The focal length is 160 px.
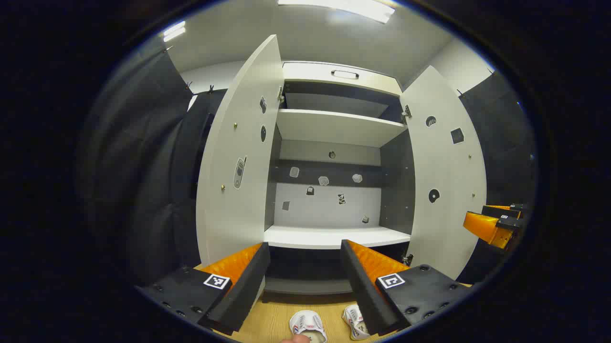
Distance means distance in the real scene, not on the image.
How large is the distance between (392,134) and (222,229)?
63.1cm

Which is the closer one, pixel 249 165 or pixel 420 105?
pixel 249 165

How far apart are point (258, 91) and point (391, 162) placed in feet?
1.871

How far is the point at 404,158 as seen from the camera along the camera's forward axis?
18.72 inches

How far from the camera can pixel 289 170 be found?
0.652m

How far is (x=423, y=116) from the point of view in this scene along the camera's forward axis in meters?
0.335

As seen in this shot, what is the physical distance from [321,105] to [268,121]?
1.348 ft

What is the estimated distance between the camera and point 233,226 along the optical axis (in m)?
0.192

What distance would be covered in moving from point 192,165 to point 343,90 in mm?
1027

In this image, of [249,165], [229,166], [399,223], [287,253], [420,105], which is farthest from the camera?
[287,253]

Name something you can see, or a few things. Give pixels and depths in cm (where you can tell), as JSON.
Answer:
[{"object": "wooden floor", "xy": [272, 319]}, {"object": "shelves", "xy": [334, 236], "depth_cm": 46.7}]

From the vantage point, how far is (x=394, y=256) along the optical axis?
0.441 meters

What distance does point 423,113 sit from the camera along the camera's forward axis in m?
0.331

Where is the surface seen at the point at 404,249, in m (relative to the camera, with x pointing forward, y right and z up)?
(0.388, 0.349, -0.298)

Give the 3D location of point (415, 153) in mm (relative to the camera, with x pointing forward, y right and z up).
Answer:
(401, 360, 77)

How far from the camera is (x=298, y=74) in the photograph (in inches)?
19.27

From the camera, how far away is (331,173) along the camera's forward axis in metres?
0.654

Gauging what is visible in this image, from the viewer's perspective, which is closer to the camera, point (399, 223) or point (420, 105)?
point (420, 105)
